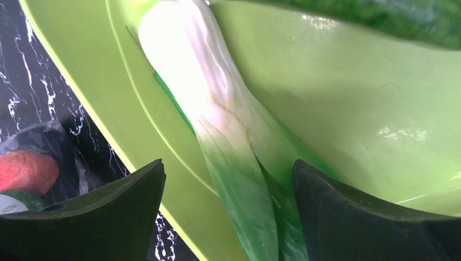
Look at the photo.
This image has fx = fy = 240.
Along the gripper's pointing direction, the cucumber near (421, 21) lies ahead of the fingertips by two inches.
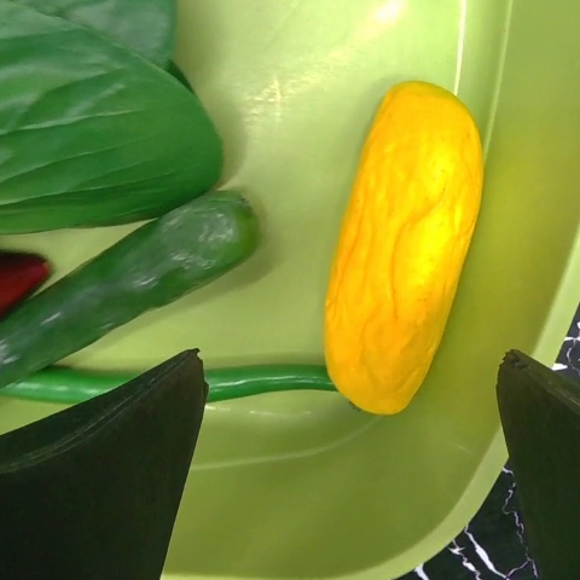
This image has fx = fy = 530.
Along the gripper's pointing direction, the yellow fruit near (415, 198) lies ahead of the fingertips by two inches.
